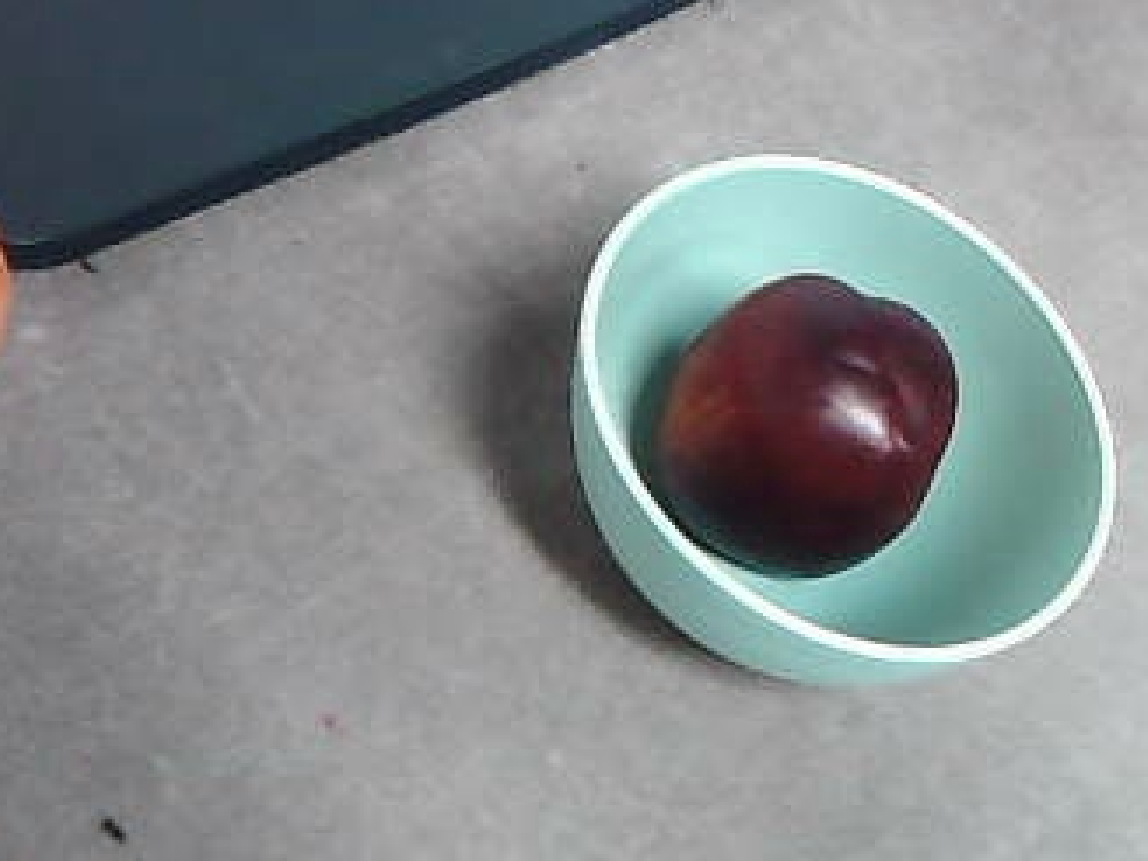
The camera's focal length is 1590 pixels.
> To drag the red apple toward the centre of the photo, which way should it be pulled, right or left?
Left.
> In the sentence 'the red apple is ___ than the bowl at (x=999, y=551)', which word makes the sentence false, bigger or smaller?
Bigger.
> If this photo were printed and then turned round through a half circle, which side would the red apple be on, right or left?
Left.
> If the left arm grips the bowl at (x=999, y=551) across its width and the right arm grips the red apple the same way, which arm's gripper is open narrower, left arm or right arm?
Right arm.
